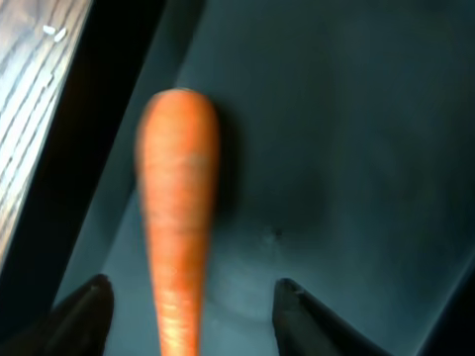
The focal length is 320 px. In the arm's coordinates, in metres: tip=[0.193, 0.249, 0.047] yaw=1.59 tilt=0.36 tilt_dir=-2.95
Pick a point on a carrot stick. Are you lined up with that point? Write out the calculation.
Carrot stick: at (178, 133)
Going straight down, the gripper lands at: (195, 263)
Gap right in the picture ≈ -0.007 m
Gap up in the picture ≈ 0.048 m
Picture right, in the arm's axes = (cos(yaw), sin(yaw)) = (cos(1.59), sin(1.59)) = (-0.019, 1.000)
Picture up, in the arm's axes = (-sin(yaw), cos(yaw)) = (-1.000, -0.019)
Move = gap right × picture right + gap up × picture up = -0.007 × (-0.019, 1.000) + 0.048 × (-1.000, -0.019) = (-0.048, -0.008) m
New position = tip + move = (0.193, 0.249) + (-0.048, -0.008) = (0.145, 0.241) m
Distance to move = √((-0.048)² + (-0.008)²) = 0.049 m
Lined up (within 0.02 m)? 0.049 ≥ 0.02, so no
